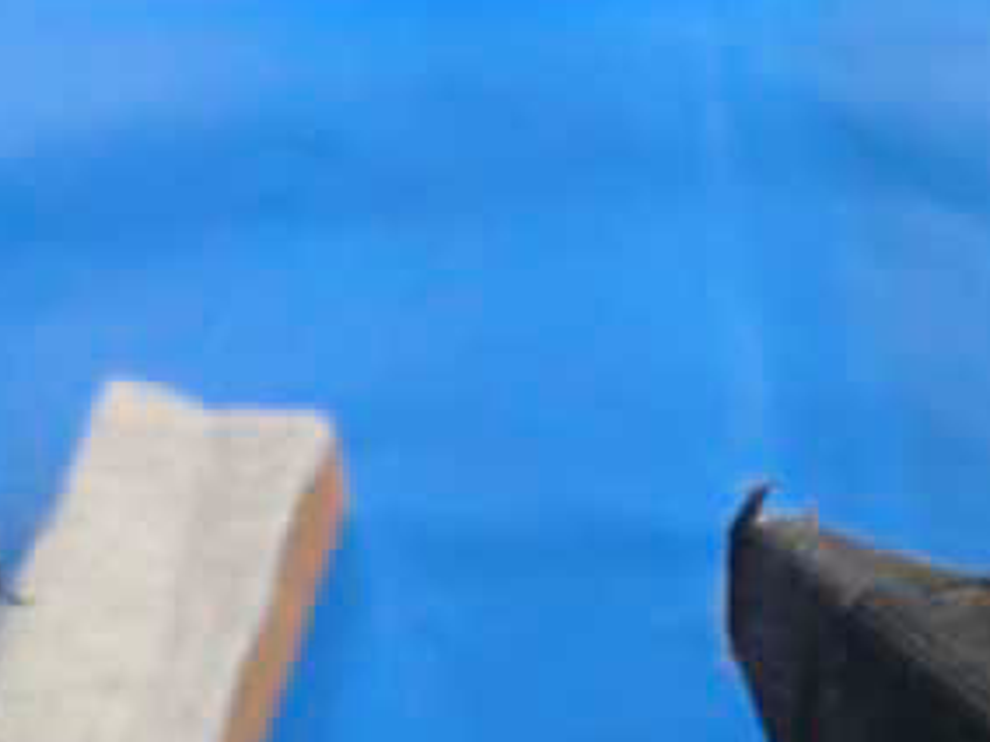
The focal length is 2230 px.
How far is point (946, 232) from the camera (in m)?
0.59
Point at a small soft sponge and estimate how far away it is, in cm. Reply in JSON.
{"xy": [141, 652], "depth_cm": 45.7}
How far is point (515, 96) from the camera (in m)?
0.64
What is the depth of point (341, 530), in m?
0.52
